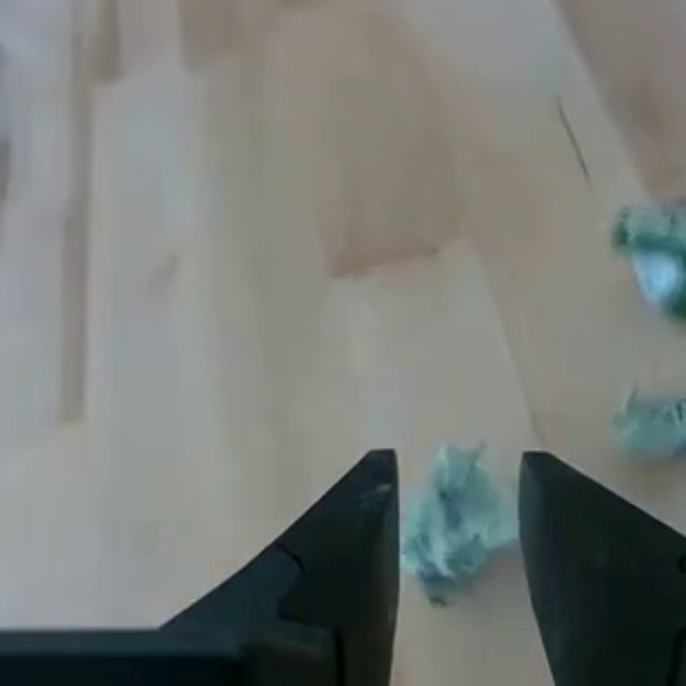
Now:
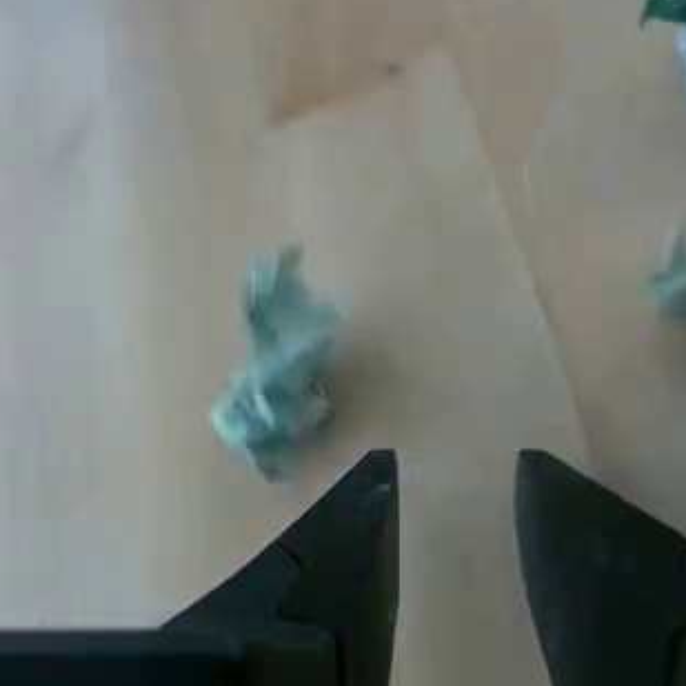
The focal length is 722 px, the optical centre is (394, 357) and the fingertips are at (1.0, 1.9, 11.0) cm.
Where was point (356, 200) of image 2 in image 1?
[400, 344]
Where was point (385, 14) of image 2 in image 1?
[424, 206]
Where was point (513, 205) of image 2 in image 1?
[518, 357]
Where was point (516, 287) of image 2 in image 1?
[517, 413]
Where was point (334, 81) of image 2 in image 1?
[384, 250]
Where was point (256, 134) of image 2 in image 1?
[321, 280]
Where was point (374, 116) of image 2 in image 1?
[415, 283]
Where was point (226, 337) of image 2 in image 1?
[294, 442]
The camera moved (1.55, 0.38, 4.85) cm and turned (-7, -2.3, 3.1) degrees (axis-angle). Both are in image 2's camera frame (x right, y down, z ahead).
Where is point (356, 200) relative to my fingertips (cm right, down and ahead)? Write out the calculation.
Match in image 1: (400, 344)
Lens distortion: small
Corrected for the turn = (400, 344) rotated by (7, 2.3, -3.1) degrees = (426, 254)
Disparity in x = 426 - 356 = 70 px
Pixels from centre = 426 - 394 = 32 px
Depth = (focal length · move right - pixels from centre · move ahead) / disparity = (722 · 1.55 - 32 · 4.85) / 70 = (1119.1 - 155.2) / 70 = 963.9 / 70 = 13.8 cm
Right of the camera = (x - centre x) · depth / focal length = (356 - 394) · 13.8 / 722 = -0.7 cm
Down from the camera = (y - centre y) · depth / focal length = (200 - 357) · 13.8 / 722 = -3.0 cm
From the fingertips = (right, down, depth) - fingertips = (-0.7, -3.0, 13.8) - (1.0, 1.9, 11.0) = (-1.7, -4.9, 2.8) cm
Is that point where the fingertips would close? no
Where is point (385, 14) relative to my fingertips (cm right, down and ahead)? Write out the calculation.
Match in image 1: (424, 206)
Lens distortion: small
Corrected for the turn = (424, 206) rotated by (7, 2.3, -3.1) degrees = (444, 108)
Disparity in y = 108 - 14 = 94 px
Pixels from centre = 108 - 357 = -249 px
Depth = (focal length · move down - pixels from centre · move ahead) / disparity = (722 · 0.38 - (-249) · 4.85) / 94 = (274.36 - (-1207.65)) / 94 = 1482.01 / 94 = 15.8 cm
Right of the camera = (x - centre x) · depth / focal length = (385 - 394) · 15.8 / 722 = -0.2 cm
Down from the camera = (y - centre y) · depth / focal length = (14 - 357) · 15.8 / 722 = -7.5 cm
From the fingertips = (right, down, depth) - fingertips = (-0.2, -7.5, 15.8) - (1.0, 1.9, 11.0) = (-1.2, -9.4, 4.8) cm
Is that point where the fingertips would close? no
